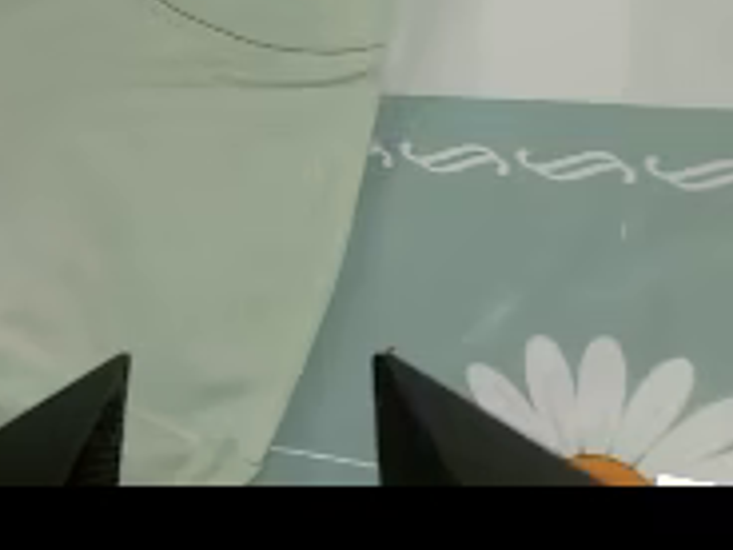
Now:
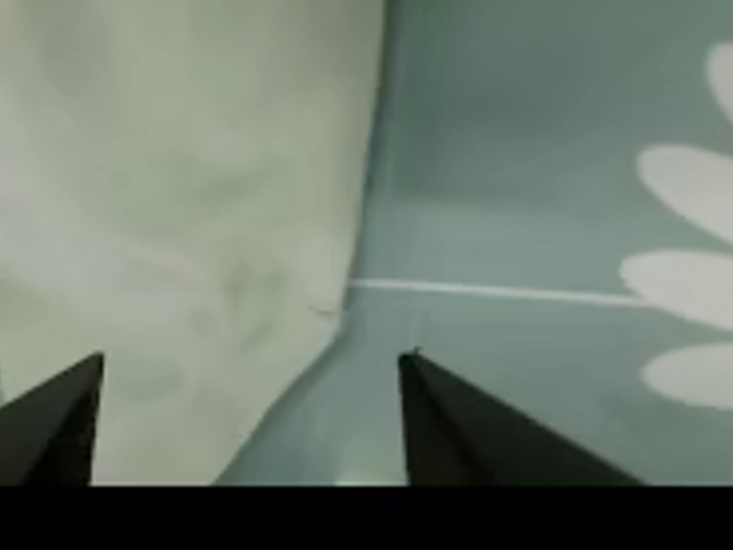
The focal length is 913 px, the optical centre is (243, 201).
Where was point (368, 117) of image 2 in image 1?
[297, 352]
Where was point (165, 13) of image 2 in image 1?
[184, 274]
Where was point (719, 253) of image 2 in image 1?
hidden
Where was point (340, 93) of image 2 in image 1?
[284, 337]
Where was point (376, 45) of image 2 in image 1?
[310, 316]
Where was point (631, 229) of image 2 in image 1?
hidden
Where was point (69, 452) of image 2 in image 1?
on the gripper
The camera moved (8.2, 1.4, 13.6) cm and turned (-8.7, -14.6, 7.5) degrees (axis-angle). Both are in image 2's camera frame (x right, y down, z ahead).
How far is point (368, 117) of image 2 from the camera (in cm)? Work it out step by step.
Same point in image 1: (297, 352)
Lens distortion: small
Corrected for the turn = (297, 352) rotated by (8.7, 14.6, -7.5) degrees = (548, 191)
Shift in x = 548 - 368 = 180 px
Pixels from centre = 548 - 243 = 305 px
Depth = (focal length · move right - pixels from centre · move ahead) / shift = (913 · 8.2 - 305 · 13.6) / 180 = (7486.6 - 4148) / 180 = 3338.6 / 180 = 18.5 cm
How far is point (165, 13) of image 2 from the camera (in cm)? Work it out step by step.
Same point in image 1: (184, 274)
Lens distortion: small
Corrected for the turn = (184, 274) rotated by (8.7, 14.6, -7.5) degrees = (420, 126)
Shift in x = 420 - 165 = 255 px
Pixels from centre = 420 - 243 = 177 px
Depth = (focal length · move right - pixels from centre · move ahead) / shift = (913 · 8.2 - 177 · 13.6) / 255 = (7486.6 - 2407.2) / 255 = 5079.4 / 255 = 19.9 cm
